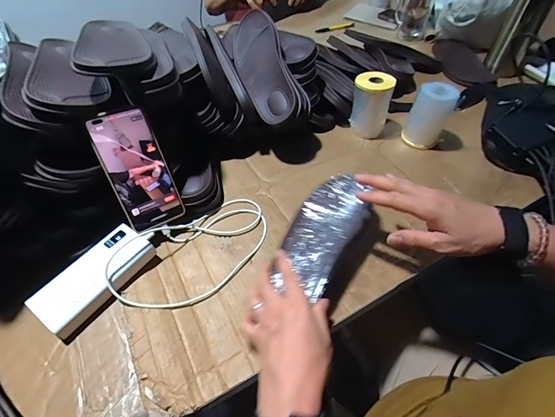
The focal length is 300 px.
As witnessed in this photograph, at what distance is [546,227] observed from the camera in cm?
31.4

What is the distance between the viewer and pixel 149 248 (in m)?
0.416

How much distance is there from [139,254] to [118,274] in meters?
0.035

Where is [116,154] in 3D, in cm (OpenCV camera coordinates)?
(-21.5, -7.2, 40.4)

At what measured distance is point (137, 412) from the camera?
31.8cm

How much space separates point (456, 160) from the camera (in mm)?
567

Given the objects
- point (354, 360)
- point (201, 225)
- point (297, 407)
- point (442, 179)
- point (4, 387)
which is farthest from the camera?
point (354, 360)

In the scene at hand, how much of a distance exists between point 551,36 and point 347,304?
89.5 cm

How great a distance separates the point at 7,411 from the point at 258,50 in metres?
0.608

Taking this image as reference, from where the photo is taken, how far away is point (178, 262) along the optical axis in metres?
0.439

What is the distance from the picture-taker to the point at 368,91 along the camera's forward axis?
546mm

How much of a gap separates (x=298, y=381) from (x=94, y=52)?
1.528ft

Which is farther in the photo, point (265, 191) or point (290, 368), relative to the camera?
point (265, 191)

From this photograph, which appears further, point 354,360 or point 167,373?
point 354,360

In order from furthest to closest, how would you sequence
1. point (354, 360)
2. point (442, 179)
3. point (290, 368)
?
point (354, 360)
point (442, 179)
point (290, 368)

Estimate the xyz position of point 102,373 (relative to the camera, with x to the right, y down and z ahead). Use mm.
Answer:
(-196, 185, 340)

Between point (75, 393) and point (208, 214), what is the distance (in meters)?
0.274

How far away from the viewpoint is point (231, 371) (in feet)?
1.143

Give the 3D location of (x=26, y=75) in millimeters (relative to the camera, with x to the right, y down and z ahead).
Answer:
(-324, -172, 391)

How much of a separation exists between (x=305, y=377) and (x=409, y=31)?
3.337 feet

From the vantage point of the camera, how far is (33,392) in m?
0.331

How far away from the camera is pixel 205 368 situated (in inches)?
13.78
